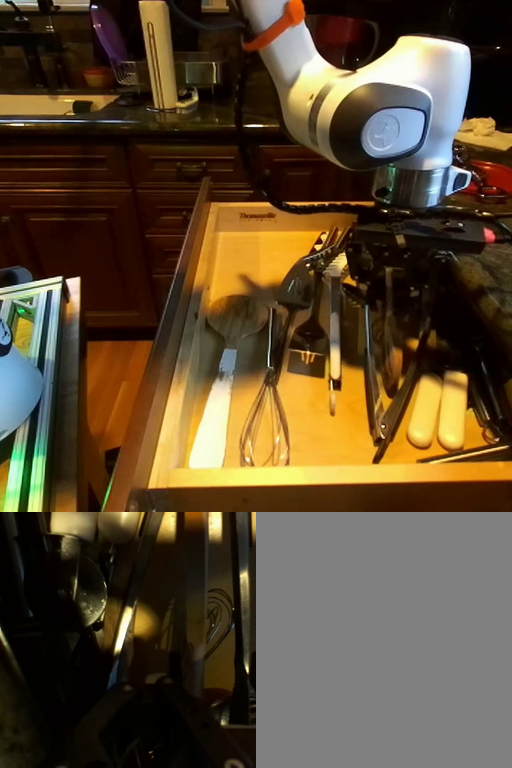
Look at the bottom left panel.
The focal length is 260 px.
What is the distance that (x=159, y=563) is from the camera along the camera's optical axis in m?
0.200

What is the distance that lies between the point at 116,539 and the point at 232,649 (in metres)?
0.126

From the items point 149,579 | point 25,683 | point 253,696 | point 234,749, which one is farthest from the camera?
point 149,579

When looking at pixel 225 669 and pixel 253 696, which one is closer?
pixel 253 696

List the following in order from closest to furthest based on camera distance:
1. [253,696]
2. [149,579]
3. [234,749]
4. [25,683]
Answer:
[234,749] → [25,683] → [253,696] → [149,579]

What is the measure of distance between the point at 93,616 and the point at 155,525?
0.080 meters

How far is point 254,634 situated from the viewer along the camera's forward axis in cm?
20.2

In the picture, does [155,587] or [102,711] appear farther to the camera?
[155,587]

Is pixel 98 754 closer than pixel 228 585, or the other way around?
pixel 98 754

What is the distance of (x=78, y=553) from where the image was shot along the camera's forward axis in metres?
0.195

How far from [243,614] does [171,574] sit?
6.4 cm

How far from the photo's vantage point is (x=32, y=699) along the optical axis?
101 millimetres

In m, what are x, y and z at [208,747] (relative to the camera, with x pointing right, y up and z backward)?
(0.023, -0.031, -0.072)

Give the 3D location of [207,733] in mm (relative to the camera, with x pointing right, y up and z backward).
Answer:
(25, -30, -80)

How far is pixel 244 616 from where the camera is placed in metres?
0.171

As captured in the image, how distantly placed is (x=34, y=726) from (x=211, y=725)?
6.1 cm

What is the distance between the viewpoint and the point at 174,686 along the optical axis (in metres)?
0.119

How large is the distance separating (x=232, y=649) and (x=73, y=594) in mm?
135

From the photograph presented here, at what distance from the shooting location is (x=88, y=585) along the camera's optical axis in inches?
7.91

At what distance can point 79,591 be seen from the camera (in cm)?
20.3

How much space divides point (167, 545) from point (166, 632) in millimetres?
68

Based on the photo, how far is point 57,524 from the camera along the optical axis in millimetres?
190

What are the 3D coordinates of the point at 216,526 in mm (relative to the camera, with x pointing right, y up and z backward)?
(64, 83, -182)
